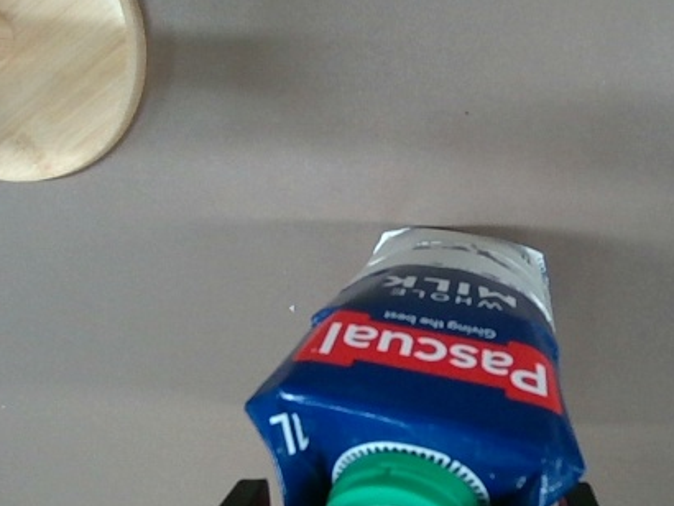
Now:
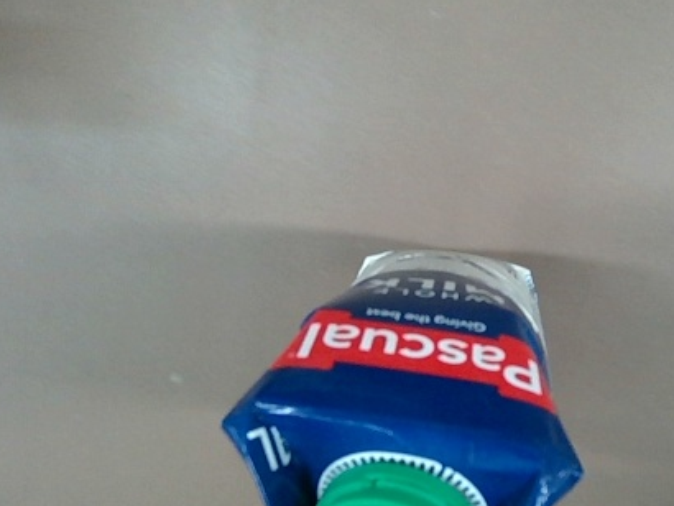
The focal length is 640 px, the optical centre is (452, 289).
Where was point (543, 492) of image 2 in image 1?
moved
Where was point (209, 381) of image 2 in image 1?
hidden
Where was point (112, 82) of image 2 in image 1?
[450, 98]
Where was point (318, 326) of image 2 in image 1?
moved
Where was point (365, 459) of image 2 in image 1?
moved
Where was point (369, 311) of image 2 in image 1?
moved
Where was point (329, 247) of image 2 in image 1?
out of view
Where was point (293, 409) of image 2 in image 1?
moved
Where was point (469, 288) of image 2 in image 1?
moved
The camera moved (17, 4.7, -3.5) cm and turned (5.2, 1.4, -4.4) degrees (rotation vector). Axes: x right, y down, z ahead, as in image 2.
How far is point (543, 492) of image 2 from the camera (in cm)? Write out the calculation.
In image 1: it moved, so can't triangulate
Estimated depth ≈ 11.6 cm
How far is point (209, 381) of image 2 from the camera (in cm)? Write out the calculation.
In image 1: hidden, so can't triangulate
Estimated depth ≈ 35.0 cm
